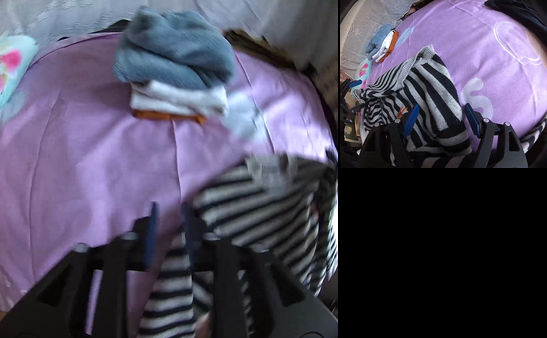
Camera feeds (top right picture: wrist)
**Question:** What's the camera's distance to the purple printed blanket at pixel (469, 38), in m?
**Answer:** 0.141 meters.

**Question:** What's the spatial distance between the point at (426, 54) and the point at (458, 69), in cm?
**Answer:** 7.8 centimeters.

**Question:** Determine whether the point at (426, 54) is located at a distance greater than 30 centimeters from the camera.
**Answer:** No.

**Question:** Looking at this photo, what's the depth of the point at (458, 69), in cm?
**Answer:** 13.4 centimeters.

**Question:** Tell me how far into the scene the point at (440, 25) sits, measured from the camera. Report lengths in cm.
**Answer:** 20.8 centimeters.

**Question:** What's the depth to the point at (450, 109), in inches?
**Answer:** 4.2 inches.

